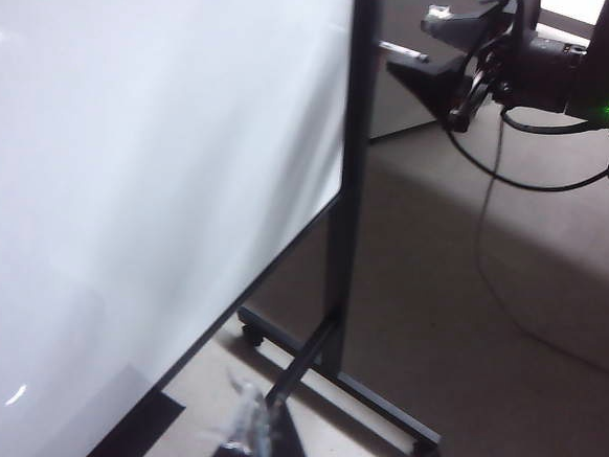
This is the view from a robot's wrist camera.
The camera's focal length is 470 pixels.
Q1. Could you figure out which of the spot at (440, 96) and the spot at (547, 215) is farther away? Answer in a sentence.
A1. The farther one is the spot at (547, 215).

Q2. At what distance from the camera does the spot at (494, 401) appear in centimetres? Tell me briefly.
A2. Close to 112.9 centimetres.

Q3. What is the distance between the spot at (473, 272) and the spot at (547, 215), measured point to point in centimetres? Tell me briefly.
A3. Roughly 36.4 centimetres.

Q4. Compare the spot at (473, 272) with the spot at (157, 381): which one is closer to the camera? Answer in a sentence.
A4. The spot at (157, 381) is the nearer one.

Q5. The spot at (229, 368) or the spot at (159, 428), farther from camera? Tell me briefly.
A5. Looks like the spot at (229, 368).

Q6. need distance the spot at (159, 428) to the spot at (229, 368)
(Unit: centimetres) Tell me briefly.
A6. Close to 83.2 centimetres.

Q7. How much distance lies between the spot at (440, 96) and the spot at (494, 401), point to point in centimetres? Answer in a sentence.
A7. I get 94.2 centimetres.

